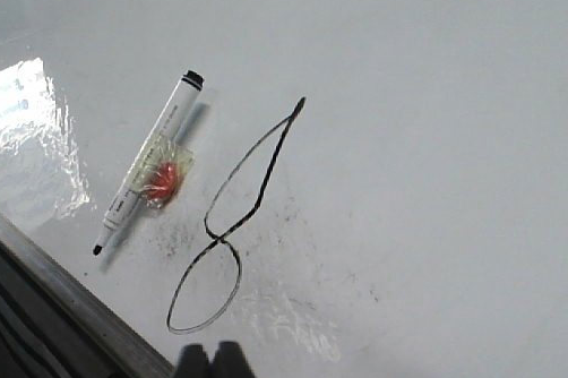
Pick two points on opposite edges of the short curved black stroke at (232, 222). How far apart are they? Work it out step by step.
Physical size ≈ 13.1 cm
Endpoints: (189, 332), (270, 129)
Size in pixels = √((270 - 189)² + (332 - 129)²) = 219 px
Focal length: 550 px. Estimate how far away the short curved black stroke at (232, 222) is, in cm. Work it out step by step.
Distance from the camera = focal length × physical size / size in pixels = 550 × 13.1 / 219 = 32.9 cm
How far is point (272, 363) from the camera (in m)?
0.28
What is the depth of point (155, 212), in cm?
37.8
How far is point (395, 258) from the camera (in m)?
0.26
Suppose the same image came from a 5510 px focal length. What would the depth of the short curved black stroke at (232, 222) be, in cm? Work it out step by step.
Distance from the camera = focal length × physical size / size in pixels = 5510 × 13.1 / 219 = 329.6 cm
